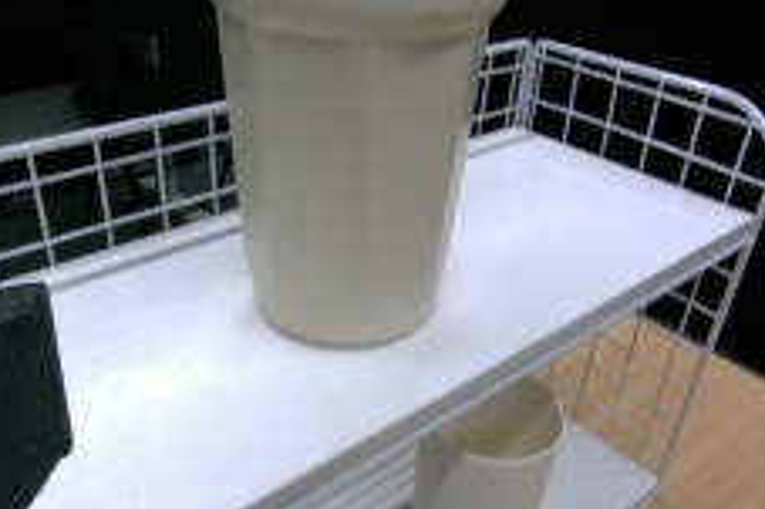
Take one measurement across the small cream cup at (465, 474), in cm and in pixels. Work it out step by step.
Real size ≈ 6.1 cm
Edge pixels: (417, 460), (540, 497)
Size in the image = √((540 - 417)² + (497 - 460)²) = 128 px
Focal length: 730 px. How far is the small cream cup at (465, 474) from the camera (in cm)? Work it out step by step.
Distance from the camera = focal length × real size / size in the image = 730 × 6.1 / 128 = 34.8 cm
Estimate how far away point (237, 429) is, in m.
0.218
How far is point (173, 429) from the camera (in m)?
0.217
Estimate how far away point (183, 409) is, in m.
0.224
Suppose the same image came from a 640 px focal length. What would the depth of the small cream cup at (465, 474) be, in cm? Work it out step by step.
Distance from the camera = focal length × real size / size in the image = 640 × 6.1 / 128 = 30.5 cm
